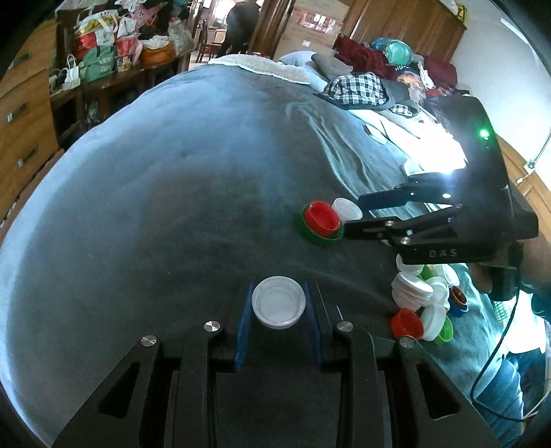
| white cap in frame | True |
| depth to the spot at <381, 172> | 13.8 in |
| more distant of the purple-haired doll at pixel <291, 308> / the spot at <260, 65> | Purple-haired doll not visible |
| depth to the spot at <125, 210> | 5.1 in |
